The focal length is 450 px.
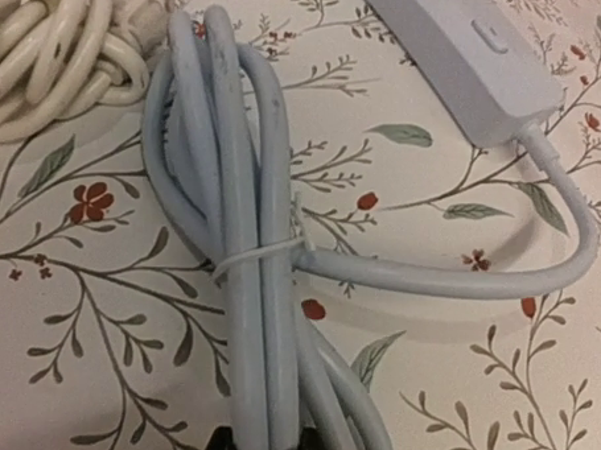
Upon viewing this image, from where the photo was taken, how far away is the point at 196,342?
0.407 ft

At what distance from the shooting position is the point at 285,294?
0.093m

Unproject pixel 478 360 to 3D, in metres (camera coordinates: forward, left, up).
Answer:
(0.137, -0.059, -0.045)

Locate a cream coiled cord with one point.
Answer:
[5,40]

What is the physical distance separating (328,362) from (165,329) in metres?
0.050

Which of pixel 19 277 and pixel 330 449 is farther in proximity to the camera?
pixel 19 277

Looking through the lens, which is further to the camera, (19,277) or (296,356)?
(19,277)

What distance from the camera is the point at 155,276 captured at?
0.424 feet

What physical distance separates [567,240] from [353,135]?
9.9cm

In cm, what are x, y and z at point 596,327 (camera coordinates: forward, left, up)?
(15.0, -11.8, -4.1)

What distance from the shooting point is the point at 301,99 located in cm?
16.6

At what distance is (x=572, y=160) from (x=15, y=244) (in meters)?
0.229

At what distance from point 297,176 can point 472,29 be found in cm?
9.9

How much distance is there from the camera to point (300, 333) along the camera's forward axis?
100 millimetres

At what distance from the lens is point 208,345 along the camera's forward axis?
0.408ft

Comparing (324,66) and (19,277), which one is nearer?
(19,277)

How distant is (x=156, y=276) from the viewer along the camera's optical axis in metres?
0.129

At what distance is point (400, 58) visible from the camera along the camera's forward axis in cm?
18.6
